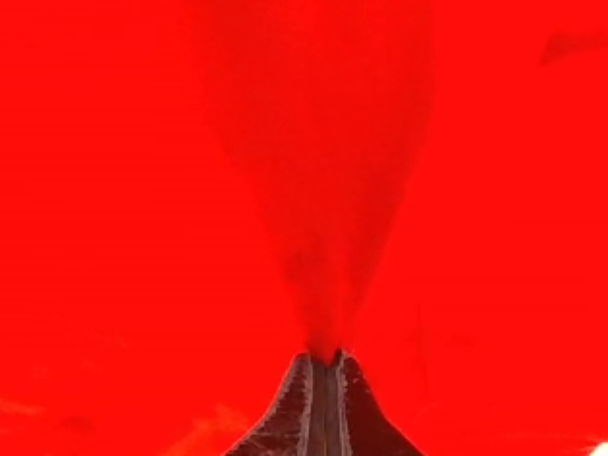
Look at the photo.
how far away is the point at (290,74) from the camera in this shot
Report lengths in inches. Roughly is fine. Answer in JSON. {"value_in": 7}
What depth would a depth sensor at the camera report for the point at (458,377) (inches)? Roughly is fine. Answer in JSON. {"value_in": 9}
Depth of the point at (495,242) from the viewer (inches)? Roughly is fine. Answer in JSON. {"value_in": 8}
